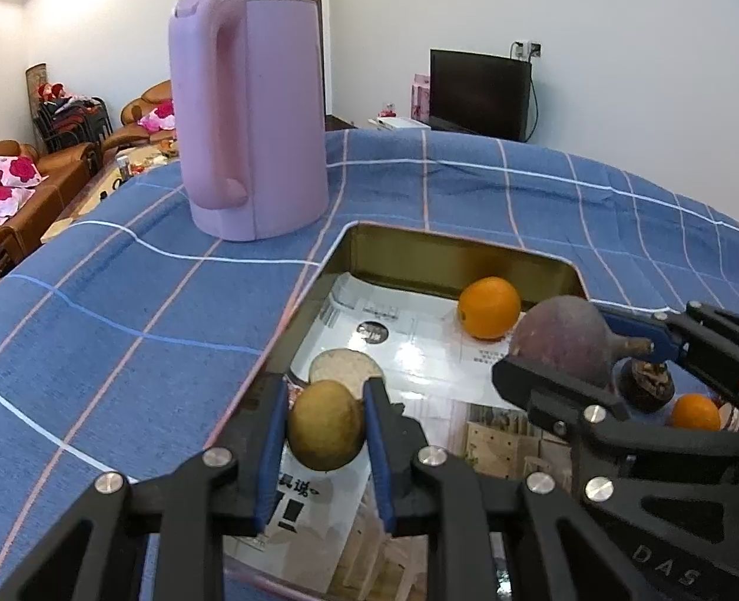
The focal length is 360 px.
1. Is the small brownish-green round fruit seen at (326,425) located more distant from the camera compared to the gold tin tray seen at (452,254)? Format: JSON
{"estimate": false}
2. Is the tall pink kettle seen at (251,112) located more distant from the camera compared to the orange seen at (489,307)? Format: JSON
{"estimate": true}
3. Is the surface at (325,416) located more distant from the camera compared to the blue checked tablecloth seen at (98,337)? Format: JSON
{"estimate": false}
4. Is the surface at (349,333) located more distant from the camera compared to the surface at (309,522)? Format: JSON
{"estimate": true}
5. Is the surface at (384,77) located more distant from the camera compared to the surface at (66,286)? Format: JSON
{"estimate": true}
